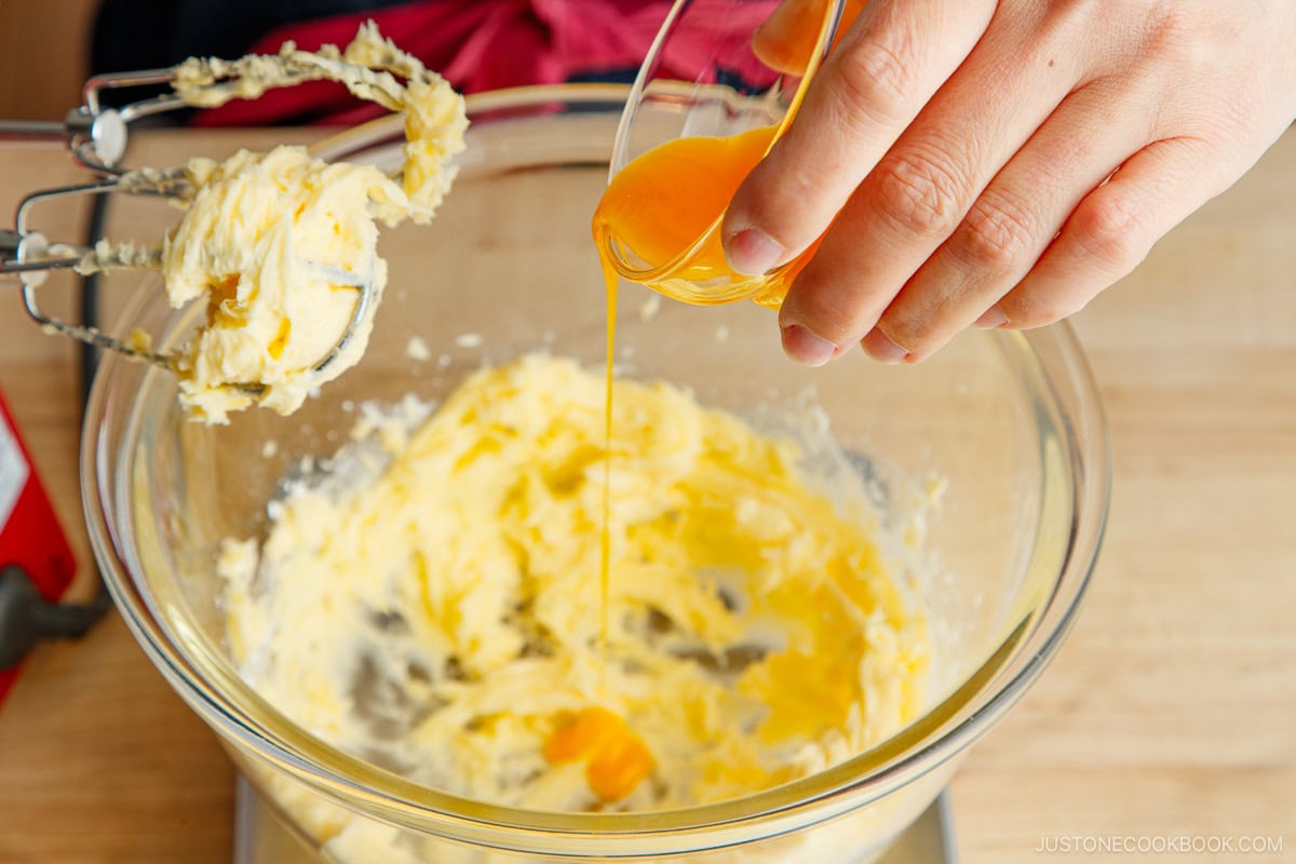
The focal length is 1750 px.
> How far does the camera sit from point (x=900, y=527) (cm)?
around 57.5 centimeters
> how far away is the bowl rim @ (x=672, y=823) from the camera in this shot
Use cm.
around 40.2 centimeters
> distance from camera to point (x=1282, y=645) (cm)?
around 55.0 centimeters
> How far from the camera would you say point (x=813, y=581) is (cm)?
around 57.8 centimeters
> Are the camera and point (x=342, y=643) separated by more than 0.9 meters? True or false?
false
